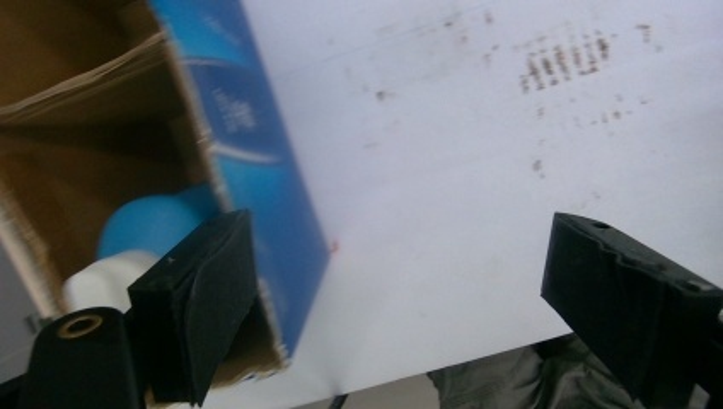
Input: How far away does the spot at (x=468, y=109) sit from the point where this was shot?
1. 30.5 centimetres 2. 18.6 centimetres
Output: 1
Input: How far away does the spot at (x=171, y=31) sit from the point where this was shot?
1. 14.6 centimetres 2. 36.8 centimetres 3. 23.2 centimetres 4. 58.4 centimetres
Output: 1
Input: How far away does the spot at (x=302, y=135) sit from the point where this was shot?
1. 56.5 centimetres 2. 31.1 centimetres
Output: 2
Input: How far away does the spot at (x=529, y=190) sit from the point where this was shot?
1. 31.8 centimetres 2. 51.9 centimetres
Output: 1
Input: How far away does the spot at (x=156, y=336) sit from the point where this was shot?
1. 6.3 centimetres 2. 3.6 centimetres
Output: 1
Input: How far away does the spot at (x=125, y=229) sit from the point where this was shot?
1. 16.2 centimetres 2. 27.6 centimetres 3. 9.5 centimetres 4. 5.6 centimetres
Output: 1
